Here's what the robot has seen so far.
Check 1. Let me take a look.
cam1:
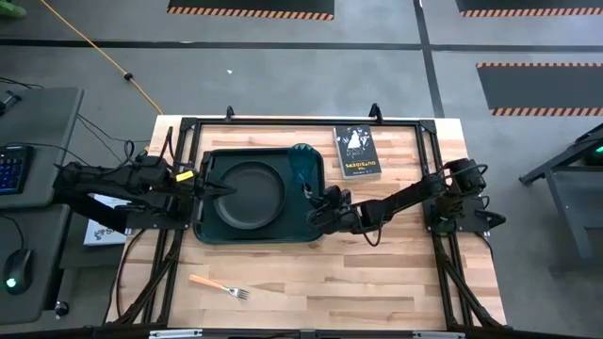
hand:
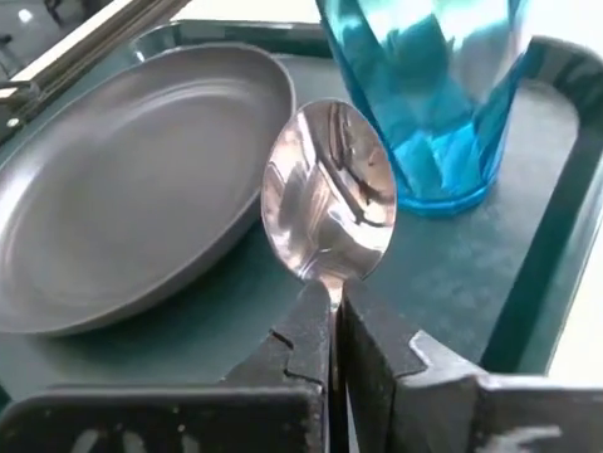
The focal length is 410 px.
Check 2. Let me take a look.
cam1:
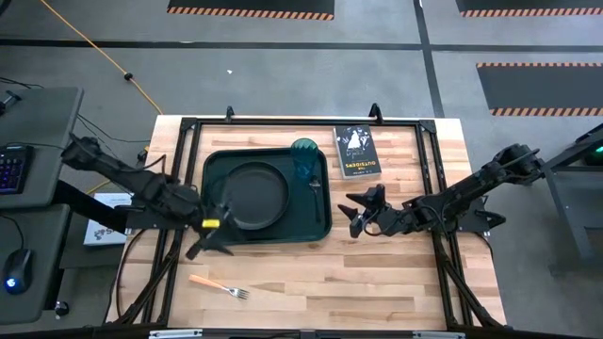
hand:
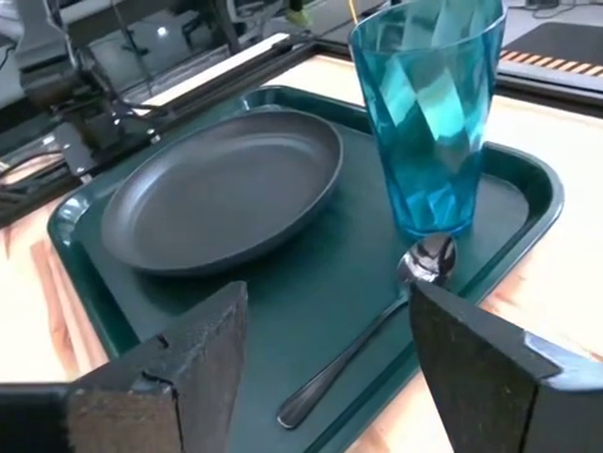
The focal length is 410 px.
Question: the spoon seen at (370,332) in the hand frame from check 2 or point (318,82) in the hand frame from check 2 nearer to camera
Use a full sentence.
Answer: Comparing the spoon seen at (370,332) in the hand frame from check 2 and point (318,82) in the hand frame from check 2, the smaller distance from the camera belongs to the spoon seen at (370,332) in the hand frame from check 2.

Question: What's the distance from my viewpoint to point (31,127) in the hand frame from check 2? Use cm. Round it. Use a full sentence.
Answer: By my estimate, point (31,127) in the hand frame from check 2 is 100 cm from the camera.

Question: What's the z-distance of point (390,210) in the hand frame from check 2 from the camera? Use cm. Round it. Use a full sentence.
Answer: By my estimate, point (390,210) in the hand frame from check 2 is 37 cm from the camera.

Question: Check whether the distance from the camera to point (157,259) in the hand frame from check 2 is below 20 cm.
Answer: no

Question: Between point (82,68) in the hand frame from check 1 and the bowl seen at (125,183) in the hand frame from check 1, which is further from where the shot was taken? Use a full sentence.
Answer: Of the two, the bowl seen at (125,183) in the hand frame from check 1 and point (82,68) in the hand frame from check 1, the farther is point (82,68) in the hand frame from check 1.

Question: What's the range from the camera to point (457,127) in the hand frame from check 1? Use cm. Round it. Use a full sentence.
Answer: Relative to the camera, point (457,127) in the hand frame from check 1 sits at a depth of 19 cm.

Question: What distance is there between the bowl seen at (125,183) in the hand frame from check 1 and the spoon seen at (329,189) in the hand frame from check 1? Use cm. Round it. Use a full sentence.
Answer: Measured in 3D, the distance from the bowl seen at (125,183) in the hand frame from check 1 to the spoon seen at (329,189) in the hand frame from check 1 is 24 cm.

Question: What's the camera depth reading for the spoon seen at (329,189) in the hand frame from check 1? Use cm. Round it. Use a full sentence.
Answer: By my estimate, the spoon seen at (329,189) in the hand frame from check 1 is 12 cm from the camera.

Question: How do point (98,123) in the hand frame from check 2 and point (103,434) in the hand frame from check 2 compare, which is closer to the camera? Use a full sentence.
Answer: Out of point (98,123) in the hand frame from check 2 and point (103,434) in the hand frame from check 2, closest to the camera is point (103,434) in the hand frame from check 2.

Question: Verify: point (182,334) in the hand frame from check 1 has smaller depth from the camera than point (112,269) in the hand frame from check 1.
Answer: yes

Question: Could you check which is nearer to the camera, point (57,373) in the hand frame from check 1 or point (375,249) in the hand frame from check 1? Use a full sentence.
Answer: Of point (375,249) in the hand frame from check 1 and point (57,373) in the hand frame from check 1, the one nearer the lens is point (375,249) in the hand frame from check 1.

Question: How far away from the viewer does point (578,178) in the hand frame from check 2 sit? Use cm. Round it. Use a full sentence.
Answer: Looking through the camera, point (578,178) in the hand frame from check 2 is about 34 cm away.

